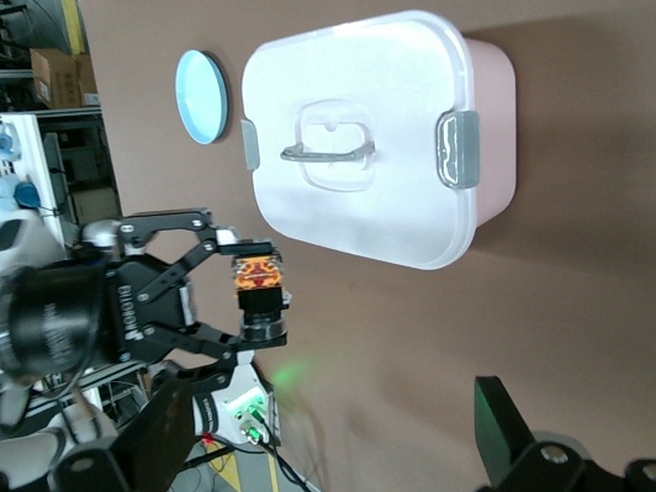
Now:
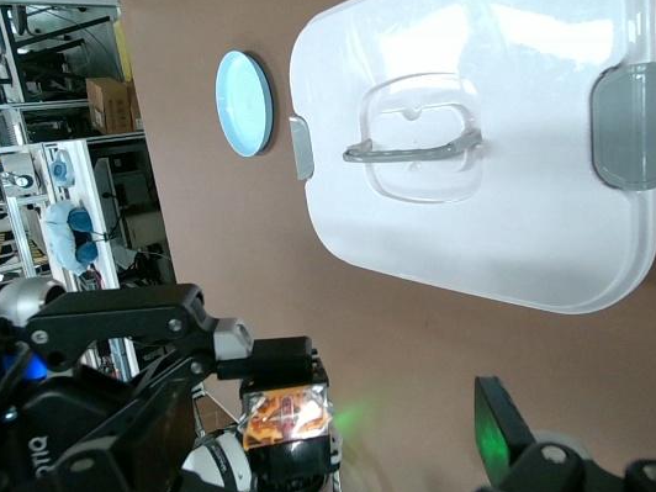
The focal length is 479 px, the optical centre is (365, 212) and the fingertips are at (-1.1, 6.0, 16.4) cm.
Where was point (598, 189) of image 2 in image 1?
[440, 187]
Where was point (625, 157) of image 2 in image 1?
[453, 168]
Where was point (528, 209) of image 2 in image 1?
[402, 198]
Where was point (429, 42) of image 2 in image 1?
[343, 78]
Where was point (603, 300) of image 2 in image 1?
[445, 258]
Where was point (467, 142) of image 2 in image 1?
[366, 150]
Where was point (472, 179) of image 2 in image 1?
[369, 176]
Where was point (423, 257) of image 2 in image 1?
[338, 230]
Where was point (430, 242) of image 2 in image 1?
[343, 220]
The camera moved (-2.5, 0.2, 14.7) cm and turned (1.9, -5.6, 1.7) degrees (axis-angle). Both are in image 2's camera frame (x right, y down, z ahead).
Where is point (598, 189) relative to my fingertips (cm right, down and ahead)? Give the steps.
Same point in image 1: (440, 187)
Lens distortion: small
Corrected for the turn = (440, 187) rotated by (-1.9, 5.6, -1.7) degrees = (488, 200)
Shift in x = 488 - 598 = -110 px
Pixels from centre = 488 - 365 = 123 px
Depth = (focal length * move right - pixels from centre * move ahead) / shift = (479 * (-2.5) - 123 * 14.7) / (-110) = (-1197.5 - 1808.1) / (-110) = -3005.6 / (-110) = 27.3 cm
Right of the camera: about 13.5 cm
Down from the camera: about -1.4 cm
Offset = (right, down, depth) - fingertips = (13.5, -1.4, 27.3) - (-1.1, 6.0, 16.4) = (14.6, -7.4, 10.9) cm
Would the fingertips close on that exact spot? no
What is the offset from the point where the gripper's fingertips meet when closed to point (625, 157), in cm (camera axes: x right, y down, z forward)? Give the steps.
Same point in image 1: (453, 168)
Lens distortion: small
Corrected for the turn = (453, 168) rotated by (-1.9, 5.6, -1.7) degrees = (501, 180)
Shift in x = 501 - 625 = -124 px
Pixels from centre = 501 - 365 = 136 px
Depth = (focal length * move right - pixels from centre * move ahead) / shift = (479 * (-2.5) - 136 * 14.7) / (-124) = (-1197.5 - 1999.2) / (-124) = -3196.7 / (-124) = 25.8 cm
Right of the camera: about 14.2 cm
Down from the camera: about -3.0 cm
Offset = (right, down, depth) - fingertips = (14.2, -3.0, 25.8) - (-1.1, 6.0, 16.4) = (15.3, -9.0, 9.4) cm
Would the fingertips close on that exact spot? no
